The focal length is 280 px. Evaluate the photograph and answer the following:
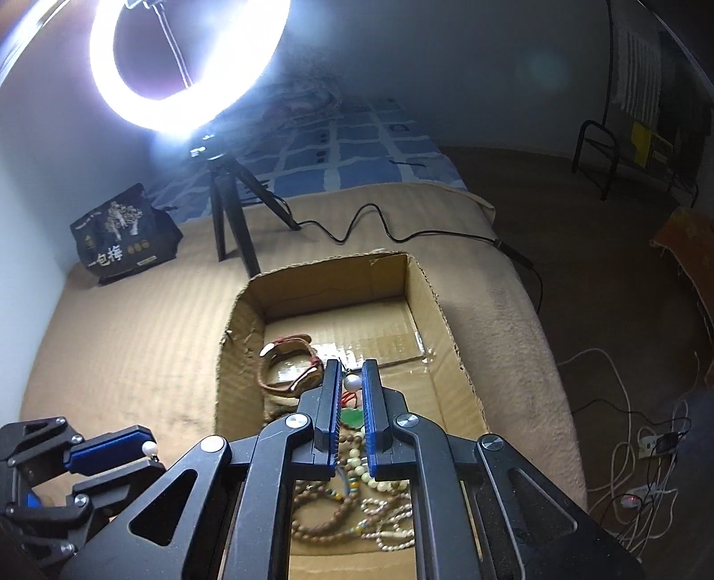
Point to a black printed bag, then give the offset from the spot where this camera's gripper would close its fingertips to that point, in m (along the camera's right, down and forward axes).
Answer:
[125,232], offset (-0.402, -0.150, 0.226)

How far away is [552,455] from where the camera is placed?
0.166m

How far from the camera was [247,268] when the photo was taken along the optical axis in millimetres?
317

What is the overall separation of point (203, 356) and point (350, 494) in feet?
0.712

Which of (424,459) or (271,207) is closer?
(424,459)

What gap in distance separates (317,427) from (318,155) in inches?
27.41

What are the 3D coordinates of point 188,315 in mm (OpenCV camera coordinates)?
(-219, 25, 322)

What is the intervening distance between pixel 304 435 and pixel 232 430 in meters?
0.142

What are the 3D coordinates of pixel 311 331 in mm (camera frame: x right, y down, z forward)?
(-41, 35, 276)

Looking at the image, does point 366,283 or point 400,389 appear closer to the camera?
point 400,389

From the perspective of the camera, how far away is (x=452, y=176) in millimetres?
484

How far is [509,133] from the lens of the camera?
4.032ft

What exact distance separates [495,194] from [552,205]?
0.290 meters

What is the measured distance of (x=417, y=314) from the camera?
255 mm

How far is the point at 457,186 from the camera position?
46.1 cm

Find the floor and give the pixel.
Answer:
[606,290]

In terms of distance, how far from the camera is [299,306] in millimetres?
285

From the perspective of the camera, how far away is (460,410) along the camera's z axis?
0.175 metres

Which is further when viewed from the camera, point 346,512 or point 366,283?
point 366,283
